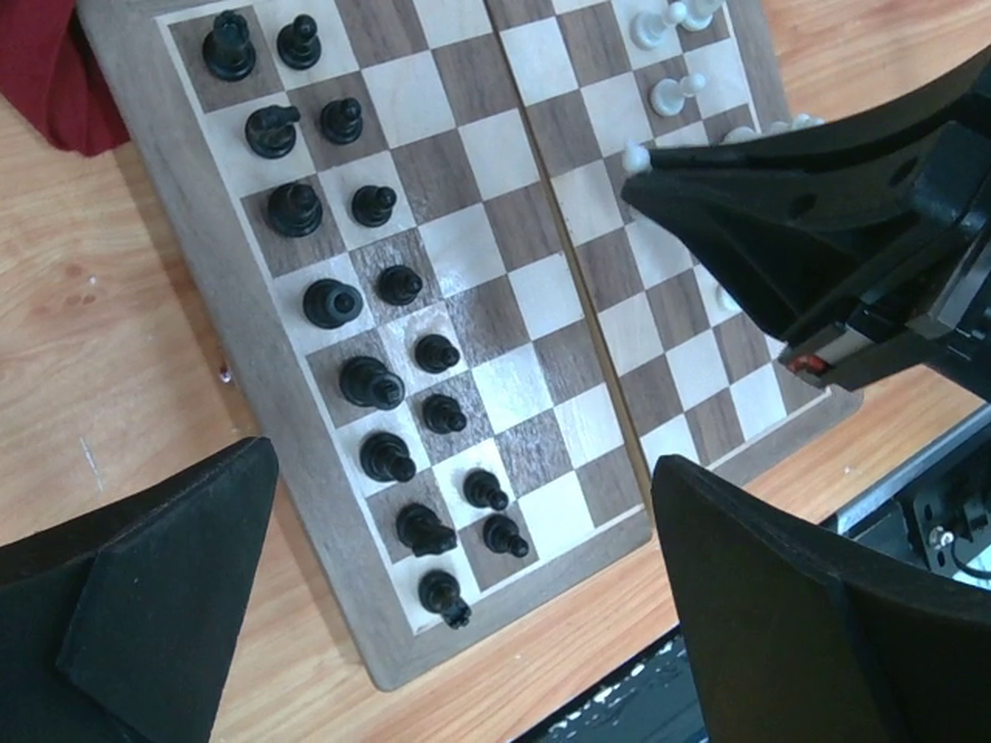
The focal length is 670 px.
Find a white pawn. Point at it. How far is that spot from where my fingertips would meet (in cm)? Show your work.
Where the fingertips would meet: pixel (460, 461), depth ≈ 14.9 cm
White pawn: pixel (672, 92), depth ≈ 29.3 cm
Forward = object depth − fingertip depth = 29.3 − 14.9 = 14.4 cm
Right of the fingertips ≈ 9.3 cm
Down from the fingertips ≈ -14.5 cm
Straight-line distance = √(forward² + right² + down²) = √(14.4² + 9.3² + (-14.5)²) = 22.5 cm
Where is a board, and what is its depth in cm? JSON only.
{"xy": [454, 146], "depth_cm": 26.5}
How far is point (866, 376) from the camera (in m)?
0.199
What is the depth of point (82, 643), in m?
0.076
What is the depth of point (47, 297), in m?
0.243
